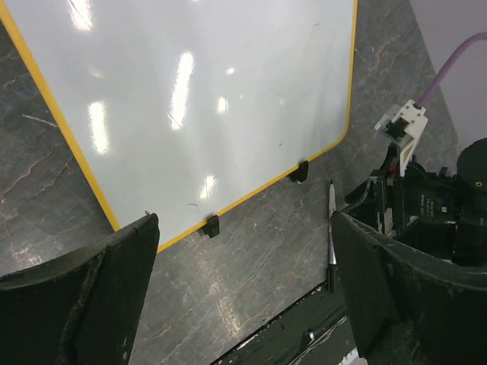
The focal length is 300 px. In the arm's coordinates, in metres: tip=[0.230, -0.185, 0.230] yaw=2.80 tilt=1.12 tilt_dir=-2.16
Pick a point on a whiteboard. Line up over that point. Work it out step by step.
Whiteboard: at (186, 103)
Spot straight below the gripper: (165, 232)
Error right in the image ≈ 0.000 m
Error up in the image ≈ 0.114 m
Image right, in the arm's axes = (cos(yaw), sin(yaw)) = (cos(2.80), sin(2.80)) = (-0.942, 0.335)
Image up, in the arm's axes = (-sin(yaw), cos(yaw)) = (-0.335, -0.942)
Move = error right × image right + error up × image up = 0.000 × (-0.942, 0.335) + 0.114 × (-0.335, -0.942) = (-0.038, -0.107) m
Goal = tip + move = (0.230, -0.185) + (-0.038, -0.107) = (0.192, -0.292) m
Distance to move = √((-0.038)² + (-0.107)²) = 0.114 m
Lined up to begin with (within 0.02 m)? 0.114 ≥ 0.02, so no
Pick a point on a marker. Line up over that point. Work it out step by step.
Marker: at (332, 204)
Spot straight below the gripper: (165, 232)
Error right in the image ≈ 0.263 m
Error up in the image ≈ 0.045 m
Image right, in the arm's axes = (cos(yaw), sin(yaw)) = (cos(2.80), sin(2.80)) = (-0.942, 0.335)
Image up, in the arm's axes = (-sin(yaw), cos(yaw)) = (-0.335, -0.942)
Move = error right × image right + error up × image up = 0.263 × (-0.942, 0.335) + 0.045 × (-0.335, -0.942) = (-0.263, 0.046) m
Goal = tip + move = (0.230, -0.185) + (-0.263, 0.046) = (-0.033, -0.139) m
Distance to move = √((-0.263)² + 0.046²) = 0.267 m
Lined up to begin with (within 0.02 m)? 0.267 ≥ 0.02, so no
